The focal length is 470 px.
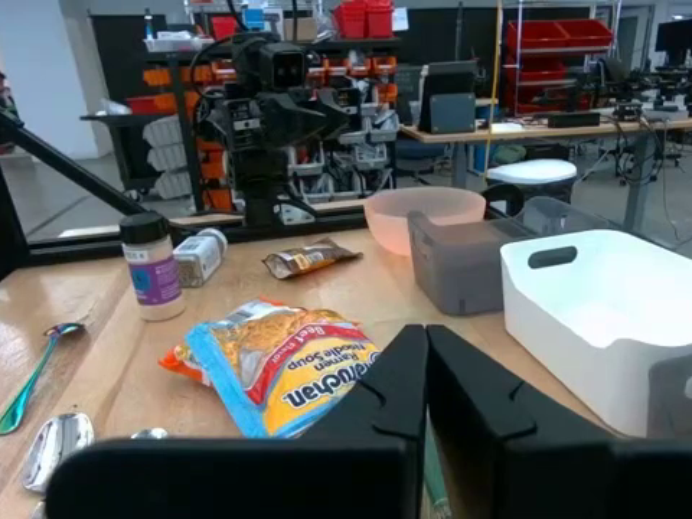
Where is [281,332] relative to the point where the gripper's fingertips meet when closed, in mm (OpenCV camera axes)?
(-66, 36, 253)

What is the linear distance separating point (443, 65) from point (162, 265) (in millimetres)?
2088

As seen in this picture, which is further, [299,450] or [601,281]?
[601,281]

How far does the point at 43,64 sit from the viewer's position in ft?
16.030

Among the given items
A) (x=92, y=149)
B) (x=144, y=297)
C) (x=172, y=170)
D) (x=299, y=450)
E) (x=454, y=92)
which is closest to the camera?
(x=299, y=450)

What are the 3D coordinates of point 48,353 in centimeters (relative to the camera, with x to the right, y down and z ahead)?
(-28.8, 9.2, 46.8)

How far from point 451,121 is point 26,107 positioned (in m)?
4.775

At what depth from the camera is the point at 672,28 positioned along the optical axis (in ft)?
14.846

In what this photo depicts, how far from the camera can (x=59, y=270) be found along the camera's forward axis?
69.2 cm

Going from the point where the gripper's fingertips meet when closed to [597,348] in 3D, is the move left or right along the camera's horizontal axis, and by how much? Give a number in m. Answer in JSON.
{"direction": "right", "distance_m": 0.155}

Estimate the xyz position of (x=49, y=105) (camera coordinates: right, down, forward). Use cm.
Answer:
(-307.1, -159.7, 503.2)

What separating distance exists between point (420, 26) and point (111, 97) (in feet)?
10.270

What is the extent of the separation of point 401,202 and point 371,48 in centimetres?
175.6

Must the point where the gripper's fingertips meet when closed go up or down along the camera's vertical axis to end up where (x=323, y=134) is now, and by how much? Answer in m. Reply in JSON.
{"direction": "up", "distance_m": 0.170}

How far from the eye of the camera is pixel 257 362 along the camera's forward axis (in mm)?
336

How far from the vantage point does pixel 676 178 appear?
4.160 metres

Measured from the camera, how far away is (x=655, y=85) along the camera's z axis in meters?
2.704

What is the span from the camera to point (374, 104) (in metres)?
2.273

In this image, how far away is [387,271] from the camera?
601 millimetres

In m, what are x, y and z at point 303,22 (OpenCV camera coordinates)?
(-0.197, -1.115, 2.207)

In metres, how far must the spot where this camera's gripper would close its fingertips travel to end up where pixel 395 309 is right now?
0.402

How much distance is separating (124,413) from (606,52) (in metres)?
5.795

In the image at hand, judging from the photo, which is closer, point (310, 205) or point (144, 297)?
point (144, 297)

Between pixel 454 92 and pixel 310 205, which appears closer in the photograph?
pixel 310 205

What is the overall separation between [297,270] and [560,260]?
306 millimetres

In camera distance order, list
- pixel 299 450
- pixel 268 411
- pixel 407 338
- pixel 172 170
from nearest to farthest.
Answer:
1. pixel 299 450
2. pixel 407 338
3. pixel 268 411
4. pixel 172 170

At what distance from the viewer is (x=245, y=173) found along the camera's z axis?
2.337 ft
